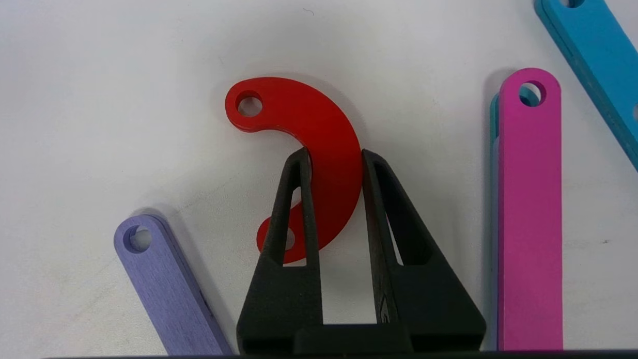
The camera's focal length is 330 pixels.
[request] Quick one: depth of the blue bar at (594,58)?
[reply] The blue bar at (594,58) sits about 0.122 m away.
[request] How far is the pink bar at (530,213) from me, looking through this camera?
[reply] The pink bar at (530,213) sits about 0.116 m away.
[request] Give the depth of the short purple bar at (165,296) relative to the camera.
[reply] Looks like 0.119 m.
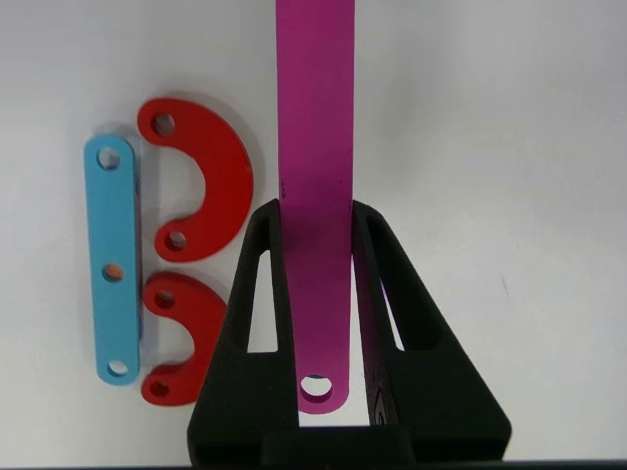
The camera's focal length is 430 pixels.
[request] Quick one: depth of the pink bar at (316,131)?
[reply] The pink bar at (316,131) sits about 0.118 m away.
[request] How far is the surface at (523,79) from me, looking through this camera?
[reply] The surface at (523,79) sits about 0.185 m away.
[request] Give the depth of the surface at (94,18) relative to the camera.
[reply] Looks like 0.165 m.
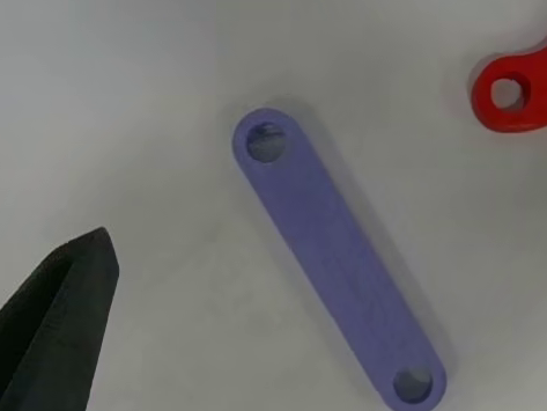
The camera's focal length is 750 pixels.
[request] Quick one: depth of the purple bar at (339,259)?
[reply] The purple bar at (339,259) sits about 0.187 m away.
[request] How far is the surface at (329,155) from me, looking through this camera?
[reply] The surface at (329,155) sits about 0.195 m away.
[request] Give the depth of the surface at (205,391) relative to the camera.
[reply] Looks like 0.196 m.
